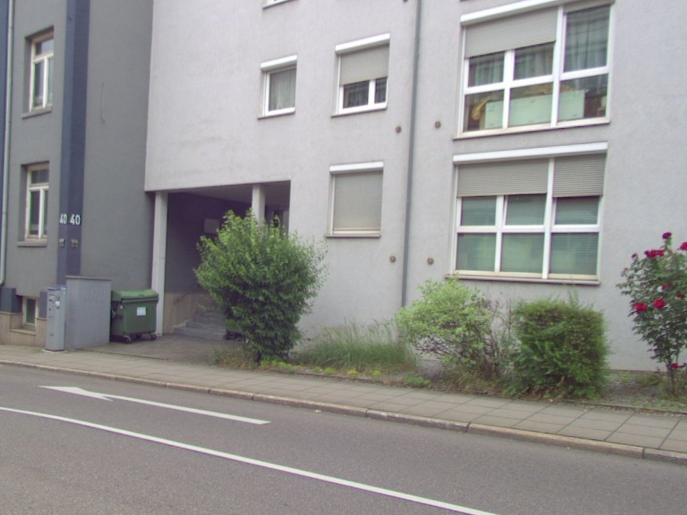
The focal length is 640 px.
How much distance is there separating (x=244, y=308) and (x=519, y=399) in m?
5.47

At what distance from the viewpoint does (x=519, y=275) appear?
12.8 metres

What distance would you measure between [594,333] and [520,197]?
160 inches

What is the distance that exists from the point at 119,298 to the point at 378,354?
315 inches

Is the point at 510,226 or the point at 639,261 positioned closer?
the point at 639,261

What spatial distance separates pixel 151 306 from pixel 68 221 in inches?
126

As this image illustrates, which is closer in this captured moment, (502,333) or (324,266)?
(502,333)

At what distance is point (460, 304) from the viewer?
11.2 metres

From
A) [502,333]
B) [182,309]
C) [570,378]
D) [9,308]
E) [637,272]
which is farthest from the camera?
[182,309]

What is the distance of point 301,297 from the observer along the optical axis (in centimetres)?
1296

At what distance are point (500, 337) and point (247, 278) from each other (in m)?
4.82

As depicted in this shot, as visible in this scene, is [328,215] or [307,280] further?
[328,215]

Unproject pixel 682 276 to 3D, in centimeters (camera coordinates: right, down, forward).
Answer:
(444, 26, 931)

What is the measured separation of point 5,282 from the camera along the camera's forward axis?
18.2 metres

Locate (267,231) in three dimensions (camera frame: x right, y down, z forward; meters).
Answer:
(-1.54, -0.50, 12.81)

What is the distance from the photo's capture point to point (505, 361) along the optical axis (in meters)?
10.2

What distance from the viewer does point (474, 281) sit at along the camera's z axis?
42.9 feet

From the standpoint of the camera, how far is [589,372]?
9.54m

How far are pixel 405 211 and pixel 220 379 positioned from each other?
5323 millimetres

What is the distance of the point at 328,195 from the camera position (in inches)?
594

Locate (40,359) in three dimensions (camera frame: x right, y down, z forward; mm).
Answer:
(-7213, 2358, 14338)

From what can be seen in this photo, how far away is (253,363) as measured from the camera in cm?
1283

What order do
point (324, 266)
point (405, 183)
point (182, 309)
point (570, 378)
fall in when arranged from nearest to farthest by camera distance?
1. point (570, 378)
2. point (405, 183)
3. point (324, 266)
4. point (182, 309)
